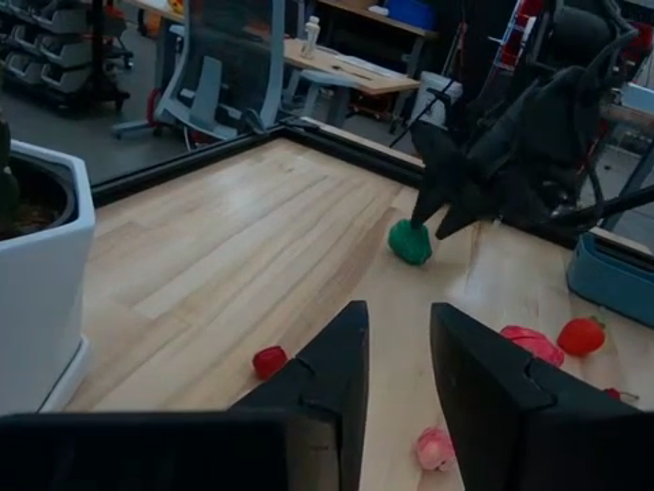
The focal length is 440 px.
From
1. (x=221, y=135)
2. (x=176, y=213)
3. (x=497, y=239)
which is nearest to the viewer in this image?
(x=176, y=213)

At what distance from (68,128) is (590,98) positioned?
2976 millimetres

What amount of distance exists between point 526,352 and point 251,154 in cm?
68.6

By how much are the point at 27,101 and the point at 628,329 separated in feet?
11.121

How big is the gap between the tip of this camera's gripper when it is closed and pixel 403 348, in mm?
304

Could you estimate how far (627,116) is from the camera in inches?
79.88

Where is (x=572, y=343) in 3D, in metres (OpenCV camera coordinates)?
(0.262, 0.104, 0.448)

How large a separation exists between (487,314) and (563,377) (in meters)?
0.443

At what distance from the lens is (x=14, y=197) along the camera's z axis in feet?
0.729

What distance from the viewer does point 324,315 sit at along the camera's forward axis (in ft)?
1.357

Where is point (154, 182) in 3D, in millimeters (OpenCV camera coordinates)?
(-207, -77, 549)

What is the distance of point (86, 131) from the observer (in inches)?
107.46

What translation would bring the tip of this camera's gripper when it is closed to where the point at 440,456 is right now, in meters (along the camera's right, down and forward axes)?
(0.058, 0.122, 0.181)

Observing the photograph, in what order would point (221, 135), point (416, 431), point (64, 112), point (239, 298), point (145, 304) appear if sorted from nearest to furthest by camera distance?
1. point (416, 431)
2. point (145, 304)
3. point (239, 298)
4. point (221, 135)
5. point (64, 112)

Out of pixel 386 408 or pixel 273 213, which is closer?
pixel 386 408

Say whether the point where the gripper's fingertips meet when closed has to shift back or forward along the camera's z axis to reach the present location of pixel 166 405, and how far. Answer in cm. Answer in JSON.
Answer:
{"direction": "forward", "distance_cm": 18.9}

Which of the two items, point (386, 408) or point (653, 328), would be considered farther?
point (653, 328)

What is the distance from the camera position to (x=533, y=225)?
721mm

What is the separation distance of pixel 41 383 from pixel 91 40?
124.92 inches

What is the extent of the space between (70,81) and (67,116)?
0.696 ft

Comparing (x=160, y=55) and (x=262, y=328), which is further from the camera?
(x=160, y=55)

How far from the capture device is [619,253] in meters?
0.703

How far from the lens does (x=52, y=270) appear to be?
0.209 meters

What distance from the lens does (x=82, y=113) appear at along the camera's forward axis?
115.39 inches

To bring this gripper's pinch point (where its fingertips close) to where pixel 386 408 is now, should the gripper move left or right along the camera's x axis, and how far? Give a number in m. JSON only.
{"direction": "right", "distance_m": 0.027}

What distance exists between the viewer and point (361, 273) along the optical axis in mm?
493

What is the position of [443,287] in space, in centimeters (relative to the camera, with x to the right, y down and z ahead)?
(13.7, 4.9, 50.9)
